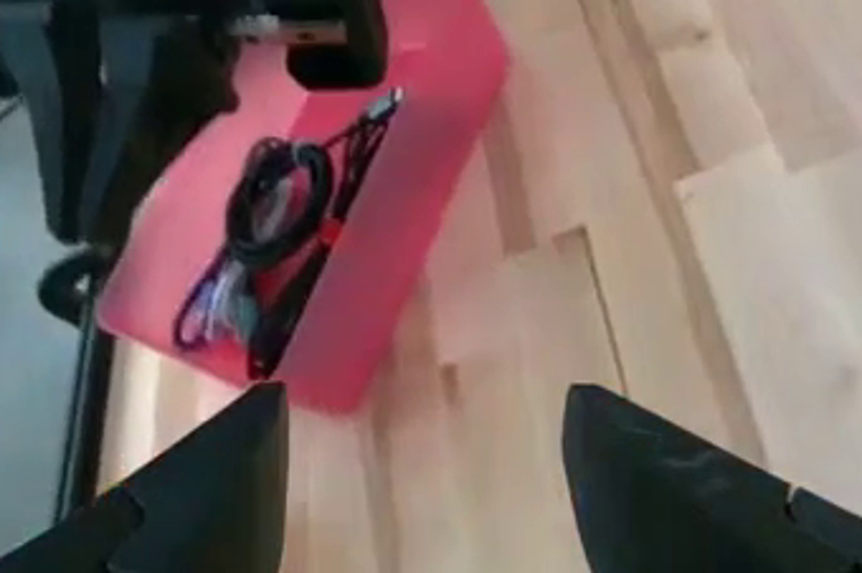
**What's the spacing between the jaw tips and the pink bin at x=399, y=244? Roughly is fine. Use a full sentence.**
The gap from the gripper tips to the pink bin at x=399, y=244 is around 13 inches.

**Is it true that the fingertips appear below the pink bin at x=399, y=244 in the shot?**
Yes.

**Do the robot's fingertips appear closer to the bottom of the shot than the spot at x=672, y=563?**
No.

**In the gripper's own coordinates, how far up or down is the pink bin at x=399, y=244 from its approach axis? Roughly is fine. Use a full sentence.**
The up/down offset of the pink bin at x=399, y=244 from the tool axis, in gripper coordinates, is 3 inches down.

